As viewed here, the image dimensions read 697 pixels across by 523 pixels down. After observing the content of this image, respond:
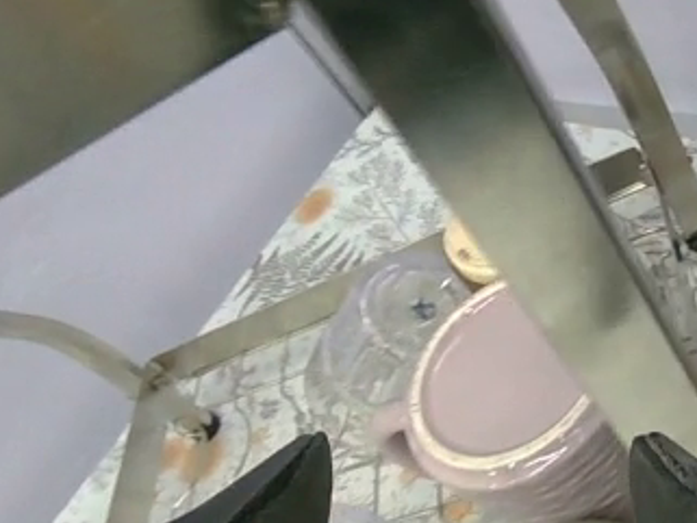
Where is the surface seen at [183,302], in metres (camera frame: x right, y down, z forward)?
(-0.141, 0.037, 0.773)

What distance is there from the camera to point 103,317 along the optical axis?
73.7cm

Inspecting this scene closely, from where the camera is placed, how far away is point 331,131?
0.832m

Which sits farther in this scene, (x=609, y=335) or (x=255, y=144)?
(x=255, y=144)

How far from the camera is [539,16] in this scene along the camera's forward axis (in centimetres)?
59.0

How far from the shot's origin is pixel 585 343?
0.147 meters

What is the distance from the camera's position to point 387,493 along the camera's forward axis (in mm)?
502

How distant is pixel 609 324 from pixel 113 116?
0.084 m

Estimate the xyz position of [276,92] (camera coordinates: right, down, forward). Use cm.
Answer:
(-6.0, -14.9, 79.2)

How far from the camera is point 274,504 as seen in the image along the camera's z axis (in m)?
0.111

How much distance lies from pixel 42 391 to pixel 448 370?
47.5 centimetres

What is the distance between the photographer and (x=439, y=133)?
118 millimetres

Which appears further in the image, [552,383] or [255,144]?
[255,144]

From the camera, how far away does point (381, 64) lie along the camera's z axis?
112mm

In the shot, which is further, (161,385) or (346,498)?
(161,385)

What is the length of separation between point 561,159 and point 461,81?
0.76 inches

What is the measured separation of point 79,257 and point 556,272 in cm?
63.3

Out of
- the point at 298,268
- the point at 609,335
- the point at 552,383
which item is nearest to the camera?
the point at 609,335

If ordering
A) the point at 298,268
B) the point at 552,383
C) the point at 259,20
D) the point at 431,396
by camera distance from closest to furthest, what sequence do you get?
the point at 259,20
the point at 552,383
the point at 431,396
the point at 298,268

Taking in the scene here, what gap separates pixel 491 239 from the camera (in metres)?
0.131

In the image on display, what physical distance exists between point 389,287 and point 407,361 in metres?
0.040

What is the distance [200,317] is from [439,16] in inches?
27.43

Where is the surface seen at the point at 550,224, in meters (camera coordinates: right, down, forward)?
(0.031, -0.006, 0.128)
